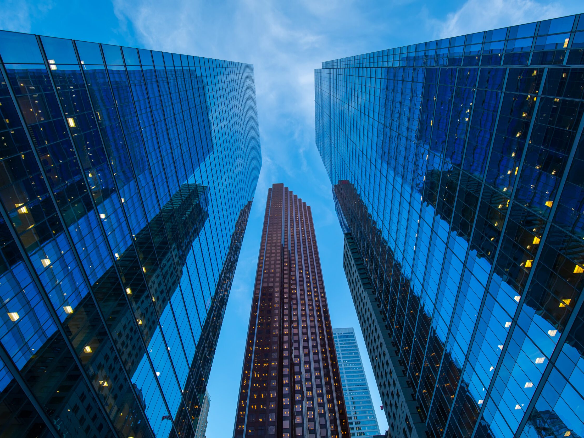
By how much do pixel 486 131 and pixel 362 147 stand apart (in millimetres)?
38734

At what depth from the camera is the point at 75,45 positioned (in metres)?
21.2

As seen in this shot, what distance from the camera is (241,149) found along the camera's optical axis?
7847 cm

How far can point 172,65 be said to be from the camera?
126 ft

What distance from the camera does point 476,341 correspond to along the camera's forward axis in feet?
84.4

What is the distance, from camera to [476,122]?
81.5ft

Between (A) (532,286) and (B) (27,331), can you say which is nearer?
(B) (27,331)

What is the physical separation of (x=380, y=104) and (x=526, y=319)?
41049mm

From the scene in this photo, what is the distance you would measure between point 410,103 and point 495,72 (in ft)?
55.4

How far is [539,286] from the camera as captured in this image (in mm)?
18330

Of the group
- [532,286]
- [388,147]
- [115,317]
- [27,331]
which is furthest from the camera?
[388,147]

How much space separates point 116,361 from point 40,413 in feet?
24.8

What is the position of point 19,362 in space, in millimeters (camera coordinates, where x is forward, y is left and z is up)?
(15215, 15579, -8218)

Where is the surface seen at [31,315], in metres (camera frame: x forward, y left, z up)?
(16.39, 16.02, -5.93)

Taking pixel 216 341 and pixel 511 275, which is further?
pixel 216 341

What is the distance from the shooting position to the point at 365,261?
70313mm

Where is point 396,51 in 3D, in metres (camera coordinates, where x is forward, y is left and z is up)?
(49.07, -19.10, 30.48)

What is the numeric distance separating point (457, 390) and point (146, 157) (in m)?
42.7

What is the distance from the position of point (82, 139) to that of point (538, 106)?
33485 millimetres

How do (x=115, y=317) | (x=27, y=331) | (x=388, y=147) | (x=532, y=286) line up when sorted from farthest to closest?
(x=388, y=147)
(x=115, y=317)
(x=532, y=286)
(x=27, y=331)

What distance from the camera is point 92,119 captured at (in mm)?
22671

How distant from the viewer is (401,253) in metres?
43.4

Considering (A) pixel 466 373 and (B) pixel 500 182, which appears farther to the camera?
(A) pixel 466 373
